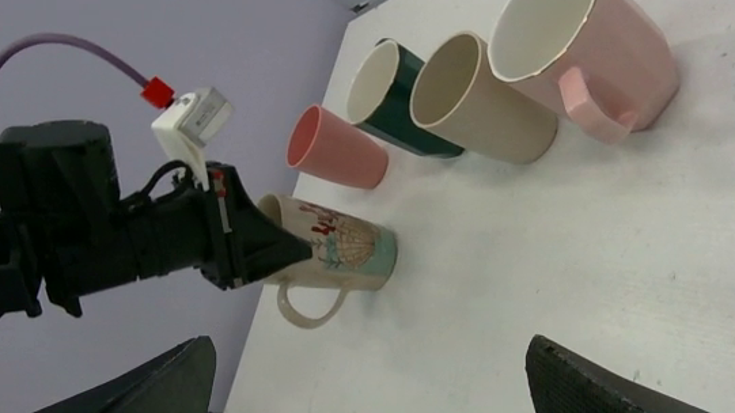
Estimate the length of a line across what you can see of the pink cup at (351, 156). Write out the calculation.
True size ≈ 12.0 cm
Endpoints: (293, 131), (384, 170)
Apparent size = √((384 - 293)² + (170 - 131)²) = 99 px
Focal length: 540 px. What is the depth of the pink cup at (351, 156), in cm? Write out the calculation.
Distance from the camera = focal length · true size / apparent size = 540 · 12.0 / 99 = 65.5 cm
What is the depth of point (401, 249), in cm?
57.4
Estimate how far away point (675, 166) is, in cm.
34.5
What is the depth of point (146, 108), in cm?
78.4
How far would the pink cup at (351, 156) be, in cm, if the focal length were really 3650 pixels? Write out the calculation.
Distance from the camera = focal length · true size / apparent size = 3650 · 12.0 / 99 = 442.4 cm
